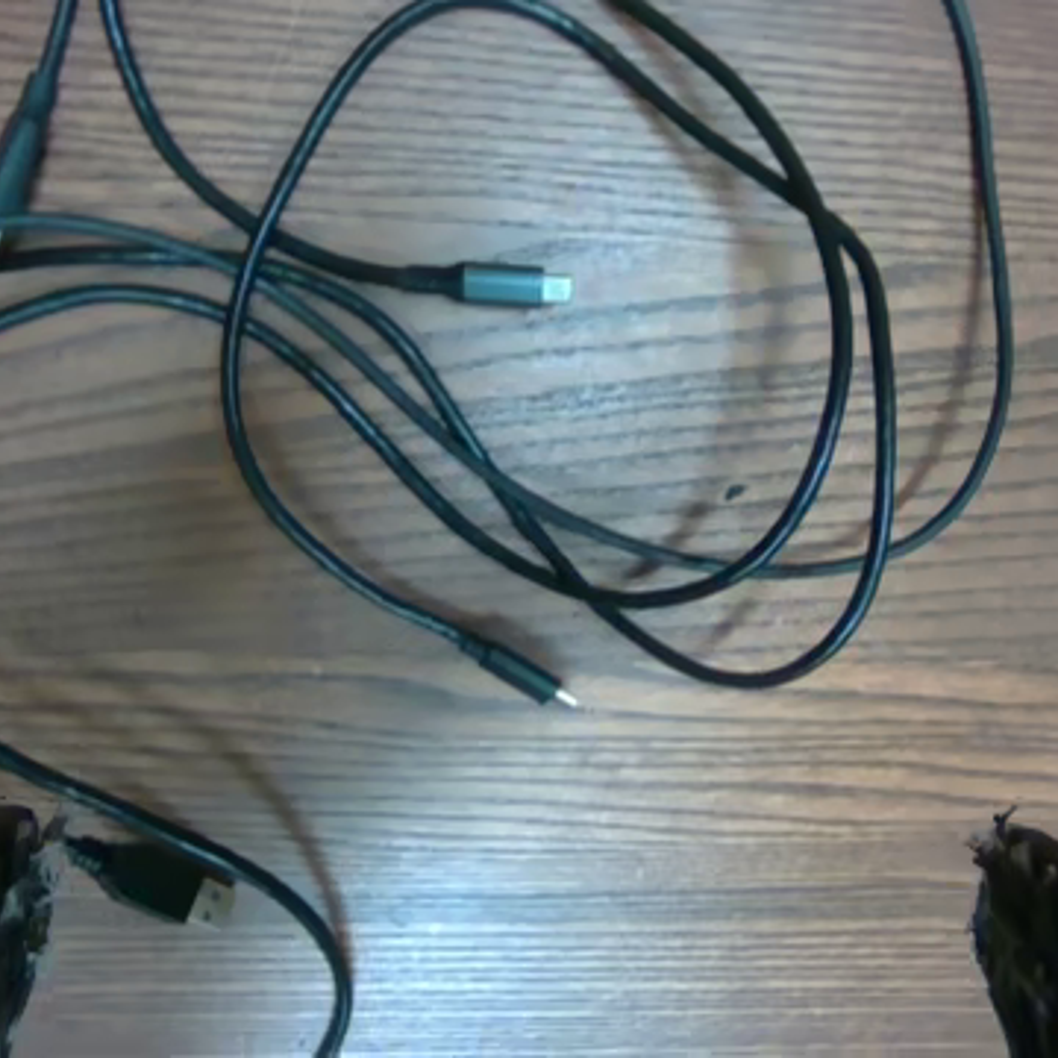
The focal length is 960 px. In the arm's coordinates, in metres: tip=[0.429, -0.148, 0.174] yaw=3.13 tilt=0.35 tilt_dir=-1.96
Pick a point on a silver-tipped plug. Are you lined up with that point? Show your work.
Silver-tipped plug: at (509, 286)
Spot straight below the gripper: (438, 569)
Gap right in the picture ≈ 0.018 m
Gap up in the picture ≈ 0.076 m
Picture right, in the arm's axes = (cos(yaw), sin(yaw)) = (cos(3.13), sin(3.13)) = (-1.000, 0.012)
Picture up, in the arm's axes = (-sin(yaw), cos(yaw)) = (-0.012, -1.000)
Move = gap right × picture right + gap up × picture up = 0.018 × (-1.000, 0.012) + 0.076 × (-0.012, -1.000) = (-0.019, -0.076) m
Goal = tip + move = (0.429, -0.148) + (-0.019, -0.076) = (0.410, -0.224) m
Distance to move = √((-0.019)² + (-0.076)²) = 0.078 m
Lined up (within 0.02 m)? 0.078 ≥ 0.02, so no
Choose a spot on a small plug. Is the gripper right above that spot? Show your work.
Small plug: at (530, 686)
Spot straight below the gripper: (438, 569)
Gap right in the picture ≈ 0.025 m
Gap up in the picture ≈ -0.033 m
Picture right, in the arm's axes = (cos(yaw), sin(yaw)) = (cos(3.13), sin(3.13)) = (-1.000, 0.012)
Picture up, in the arm's axes = (-sin(yaw), cos(yaw)) = (-0.012, -1.000)
Move = gap right × picture right + gap up × picture up = 0.025 × (-1.000, 0.012) + (-0.033) × (-0.012, -1.000) = (-0.025, 0.033) m
Goal = tip + move = (0.429, -0.148) + (-0.025, 0.033) = (0.404, -0.115) m
Distance to move = √((-0.025)² + 0.033²) = 0.041 m
Lined up (within 0.02 m)? 0.041 ≥ 0.02, so no
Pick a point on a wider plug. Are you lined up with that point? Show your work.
Wider plug: at (180, 880)
Spot straight below the gripper: (438, 569)
Gap right in the picture ≈ -0.073 m
Gap up in the picture ≈ -0.087 m
Picture right, in the arm's axes = (cos(yaw), sin(yaw)) = (cos(3.13), sin(3.13)) = (-1.000, 0.012)
Picture up, in the arm's axes = (-sin(yaw), cos(yaw)) = (-0.012, -1.000)
Move = gap right × picture right + gap up × picture up = -0.073 × (-1.000, 0.012) + (-0.087) × (-0.012, -1.000) = (0.074, 0.086) m
Goal = tip + move = (0.429, -0.148) + (0.074, 0.086) = (0.503, -0.062) m
Distance to move = √(0.074² + 0.086²) = 0.113 m
Lined up (within 0.02 m)? 0.113 ≥ 0.02, so no
